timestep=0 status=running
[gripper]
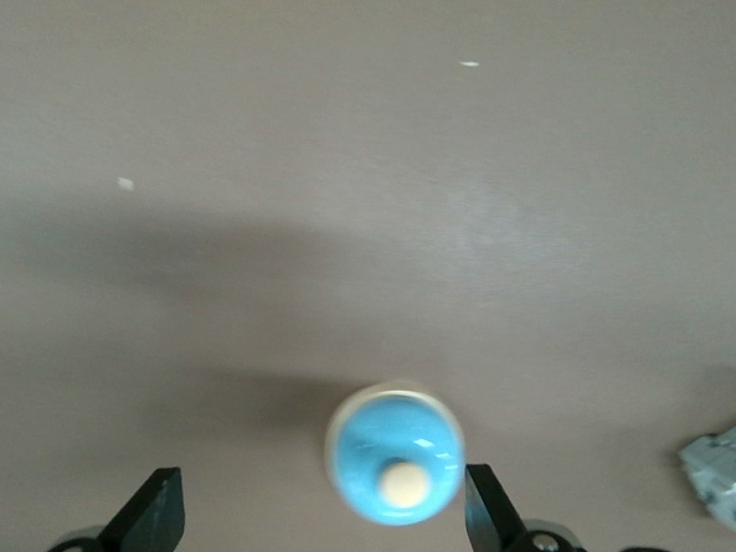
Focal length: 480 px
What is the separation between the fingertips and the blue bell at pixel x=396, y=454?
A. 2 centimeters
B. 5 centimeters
B.

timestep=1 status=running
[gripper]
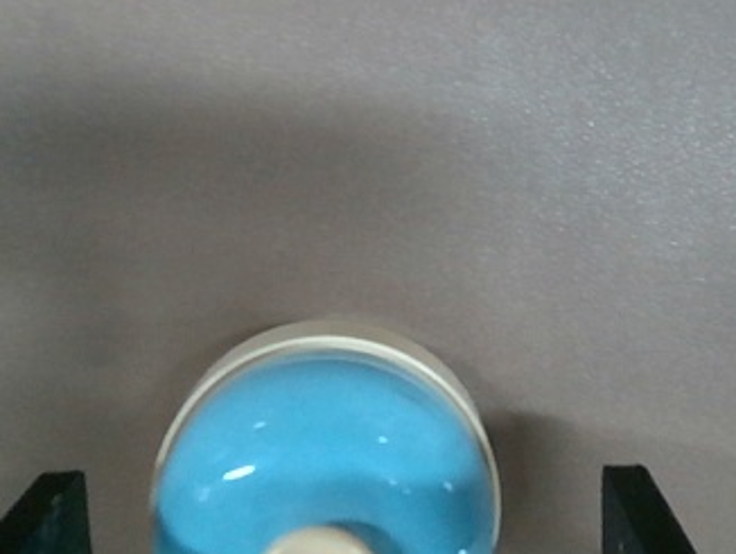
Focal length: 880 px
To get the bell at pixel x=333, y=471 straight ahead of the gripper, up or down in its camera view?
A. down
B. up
B.

